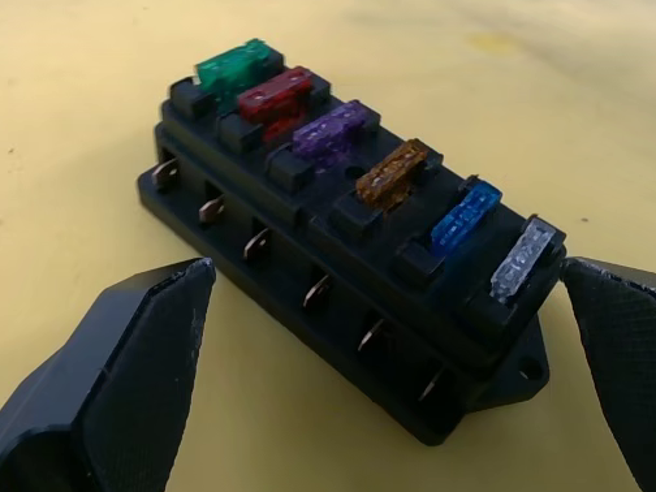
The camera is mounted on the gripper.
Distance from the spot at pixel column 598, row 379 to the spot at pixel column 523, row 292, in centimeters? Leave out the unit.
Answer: 2.0
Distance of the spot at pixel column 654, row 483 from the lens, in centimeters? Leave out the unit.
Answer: 7.2
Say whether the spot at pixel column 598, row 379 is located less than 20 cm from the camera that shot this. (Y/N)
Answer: Y
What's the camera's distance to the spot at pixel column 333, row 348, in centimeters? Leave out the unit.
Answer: 10.7
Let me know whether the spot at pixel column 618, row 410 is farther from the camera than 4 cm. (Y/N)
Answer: Y
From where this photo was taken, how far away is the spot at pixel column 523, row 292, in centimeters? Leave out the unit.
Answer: 9.4
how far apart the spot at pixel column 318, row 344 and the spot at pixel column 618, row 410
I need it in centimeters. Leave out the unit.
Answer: 5.8
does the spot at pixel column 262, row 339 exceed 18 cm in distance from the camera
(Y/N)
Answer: N
